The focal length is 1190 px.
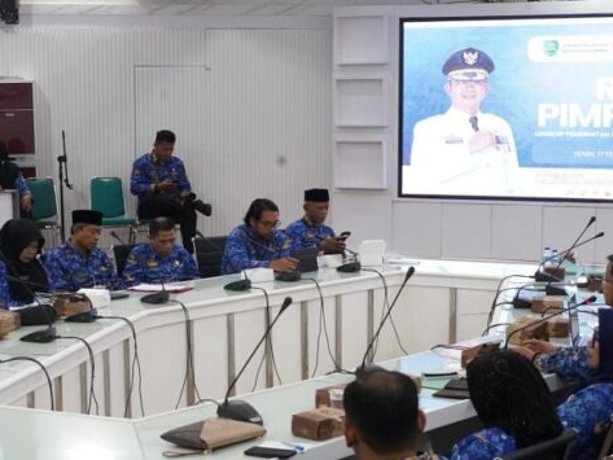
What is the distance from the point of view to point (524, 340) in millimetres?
4457

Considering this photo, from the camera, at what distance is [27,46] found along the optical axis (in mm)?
10683

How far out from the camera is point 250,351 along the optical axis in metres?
5.90

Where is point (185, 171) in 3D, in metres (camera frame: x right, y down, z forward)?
(-1.08, -0.52, 10.65)

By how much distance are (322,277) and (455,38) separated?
3.78 meters

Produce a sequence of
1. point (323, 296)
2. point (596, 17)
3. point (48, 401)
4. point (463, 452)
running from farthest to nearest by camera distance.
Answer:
point (596, 17), point (323, 296), point (48, 401), point (463, 452)

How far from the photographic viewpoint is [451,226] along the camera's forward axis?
32.1ft

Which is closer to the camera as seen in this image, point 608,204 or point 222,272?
point 222,272

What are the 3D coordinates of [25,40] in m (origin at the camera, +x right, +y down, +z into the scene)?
(-2.52, -1.69, 10.68)

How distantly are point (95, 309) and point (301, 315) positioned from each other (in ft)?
4.36

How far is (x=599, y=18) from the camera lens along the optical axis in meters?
9.30

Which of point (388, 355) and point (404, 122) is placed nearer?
point (388, 355)

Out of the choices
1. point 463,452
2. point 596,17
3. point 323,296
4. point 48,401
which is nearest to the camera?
point 463,452

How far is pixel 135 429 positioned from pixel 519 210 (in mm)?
6607

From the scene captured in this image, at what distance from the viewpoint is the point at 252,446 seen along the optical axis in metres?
3.25

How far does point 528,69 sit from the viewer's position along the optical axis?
9501mm

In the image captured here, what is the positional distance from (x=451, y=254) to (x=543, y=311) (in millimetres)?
4463

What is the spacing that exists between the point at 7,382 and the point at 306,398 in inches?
39.7

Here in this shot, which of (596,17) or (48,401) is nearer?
(48,401)

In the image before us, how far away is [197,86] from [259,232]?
395 cm

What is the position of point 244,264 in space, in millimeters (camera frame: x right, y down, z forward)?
(-349, 197, 6701)

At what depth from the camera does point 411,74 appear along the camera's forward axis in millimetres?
9707

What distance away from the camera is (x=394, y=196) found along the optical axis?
32.4 feet
